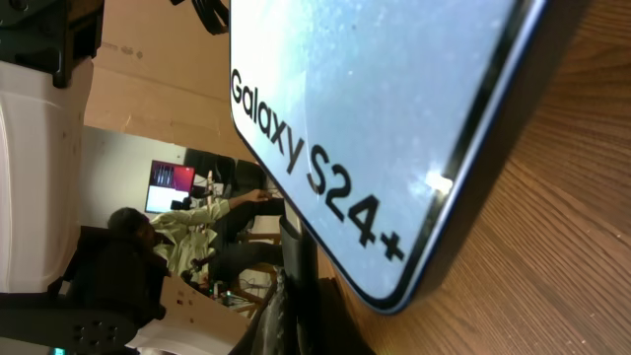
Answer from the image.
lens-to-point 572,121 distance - 11.4 inches
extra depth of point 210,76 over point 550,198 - 18.6 inches
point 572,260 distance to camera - 10.6 inches
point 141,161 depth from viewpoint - 120.0 inches
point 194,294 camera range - 13.9 inches
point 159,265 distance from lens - 13.0 inches
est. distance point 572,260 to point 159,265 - 15.2 inches
